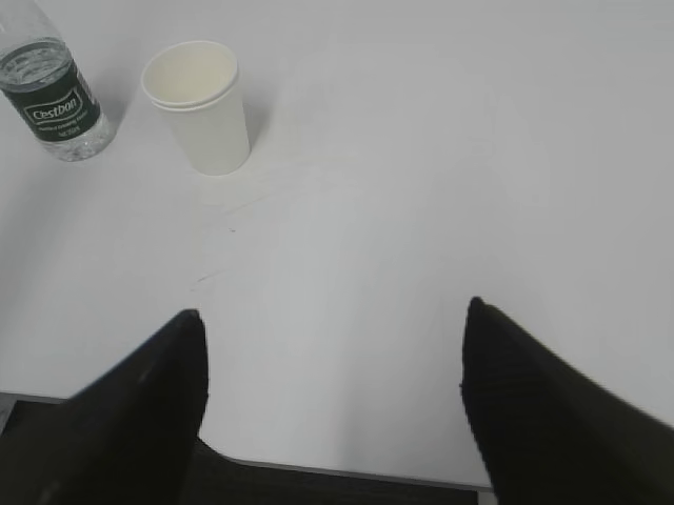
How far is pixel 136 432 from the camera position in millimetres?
82

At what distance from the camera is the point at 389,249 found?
39.2cm

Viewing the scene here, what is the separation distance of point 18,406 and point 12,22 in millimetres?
264

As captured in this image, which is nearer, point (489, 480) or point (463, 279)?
point (489, 480)

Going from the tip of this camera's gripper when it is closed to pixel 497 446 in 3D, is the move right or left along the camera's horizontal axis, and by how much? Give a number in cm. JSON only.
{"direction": "right", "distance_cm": 3.2}

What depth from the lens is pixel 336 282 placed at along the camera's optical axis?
37.8 centimetres

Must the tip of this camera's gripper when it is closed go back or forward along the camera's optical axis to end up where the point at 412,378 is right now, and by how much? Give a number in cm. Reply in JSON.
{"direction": "forward", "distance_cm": 21.4}

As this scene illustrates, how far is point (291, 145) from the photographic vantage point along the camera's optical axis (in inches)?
18.15

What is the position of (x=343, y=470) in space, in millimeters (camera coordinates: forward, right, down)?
(306, 3, 140)

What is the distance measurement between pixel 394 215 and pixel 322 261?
7.0 cm

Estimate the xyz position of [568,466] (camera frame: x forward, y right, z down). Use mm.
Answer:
(73, 32, 33)

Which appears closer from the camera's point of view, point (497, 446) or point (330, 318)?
point (497, 446)

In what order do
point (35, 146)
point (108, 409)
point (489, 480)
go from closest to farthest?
point (108, 409) → point (489, 480) → point (35, 146)

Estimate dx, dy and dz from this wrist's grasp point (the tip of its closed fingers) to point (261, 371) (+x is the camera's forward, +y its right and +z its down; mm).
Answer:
(222, -50, 66)

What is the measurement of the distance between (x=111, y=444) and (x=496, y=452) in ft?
0.23

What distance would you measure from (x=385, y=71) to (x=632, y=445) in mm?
482

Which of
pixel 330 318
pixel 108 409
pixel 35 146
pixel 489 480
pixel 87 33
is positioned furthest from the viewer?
pixel 87 33

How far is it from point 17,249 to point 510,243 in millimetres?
383

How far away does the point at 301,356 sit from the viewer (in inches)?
13.70

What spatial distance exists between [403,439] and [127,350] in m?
0.19

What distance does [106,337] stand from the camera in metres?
0.36

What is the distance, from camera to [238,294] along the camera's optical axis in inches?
14.88

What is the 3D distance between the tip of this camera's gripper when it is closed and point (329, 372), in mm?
229

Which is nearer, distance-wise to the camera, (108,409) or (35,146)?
(108,409)

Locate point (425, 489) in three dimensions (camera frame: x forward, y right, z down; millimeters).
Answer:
(316, 53, 156)

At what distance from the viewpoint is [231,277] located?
15.22 inches

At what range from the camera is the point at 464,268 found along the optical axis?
14.92 inches
